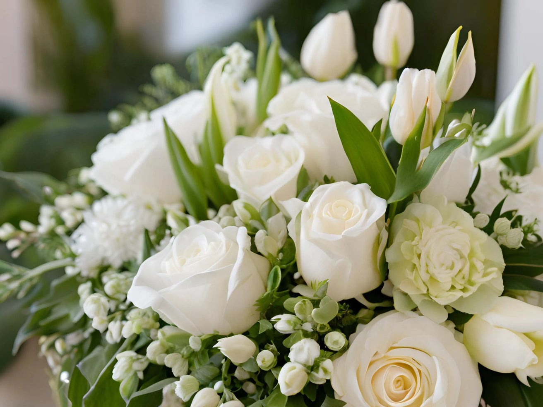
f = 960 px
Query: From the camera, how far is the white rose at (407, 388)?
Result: 491 mm
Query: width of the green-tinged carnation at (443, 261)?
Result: 65 mm
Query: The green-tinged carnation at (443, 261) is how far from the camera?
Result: 477 mm
